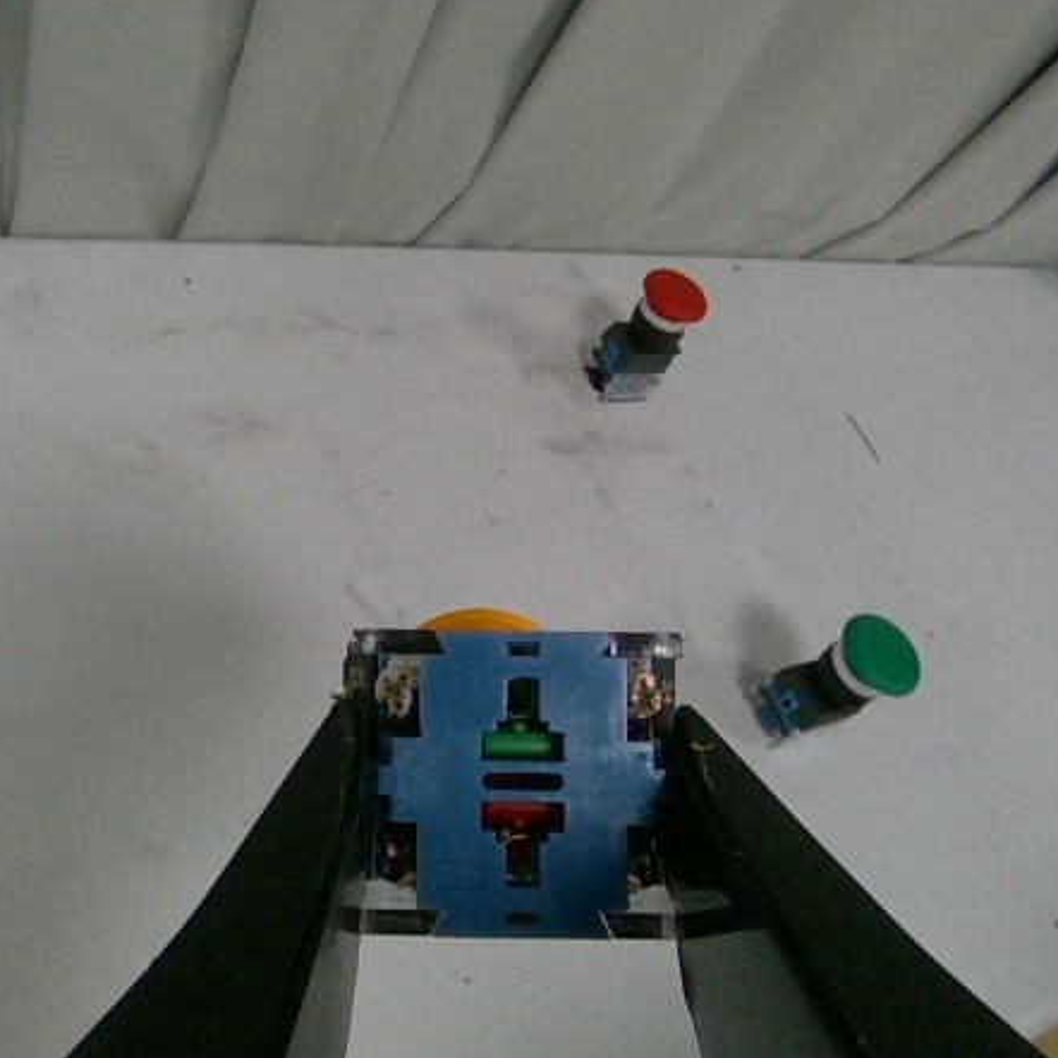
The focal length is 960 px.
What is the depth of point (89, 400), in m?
0.436
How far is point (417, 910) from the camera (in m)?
0.092
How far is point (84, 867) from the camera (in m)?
0.324
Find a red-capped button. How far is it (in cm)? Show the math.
Pixel: (673, 295)
Opposite edges: (650, 273), (697, 320)
Size in pixels = √((697 - 650)² + (320 - 273)²) = 66 px
Actual size ≈ 3.6 cm
Distance = focal length × actual size / size in pixels = 960 × 3.6 / 66 = 52.4 cm
